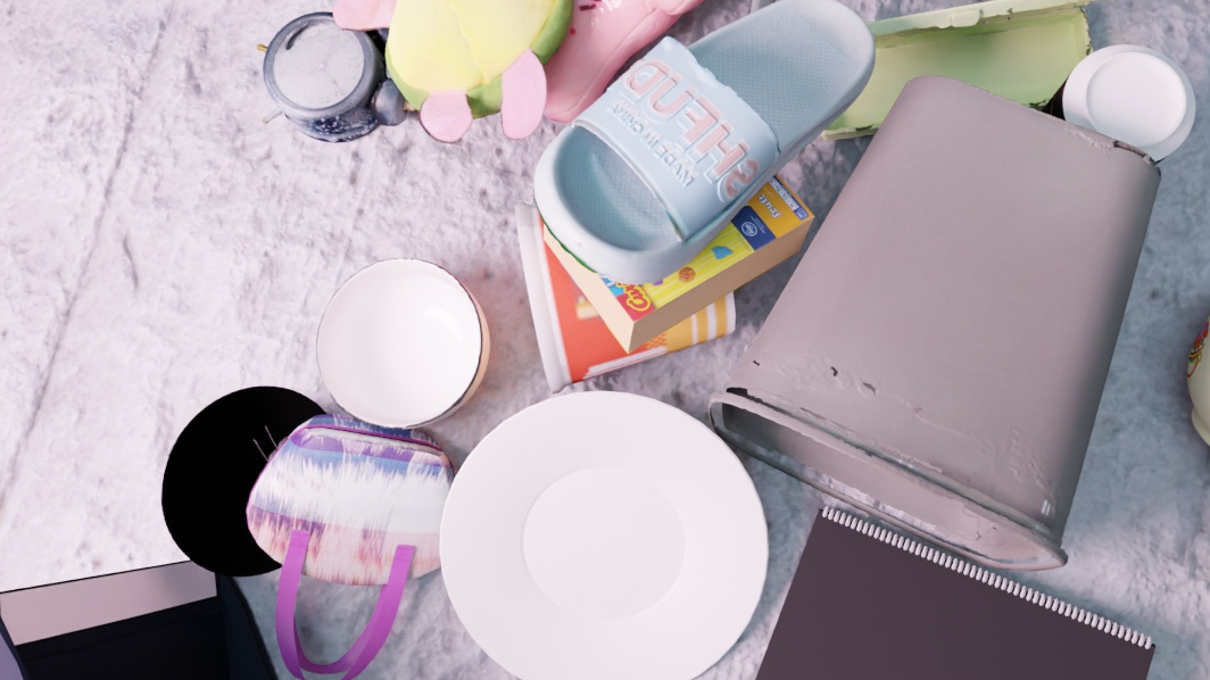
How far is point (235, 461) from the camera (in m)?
0.67
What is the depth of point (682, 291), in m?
0.59
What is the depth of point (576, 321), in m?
0.61
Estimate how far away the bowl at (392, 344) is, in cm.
70.7
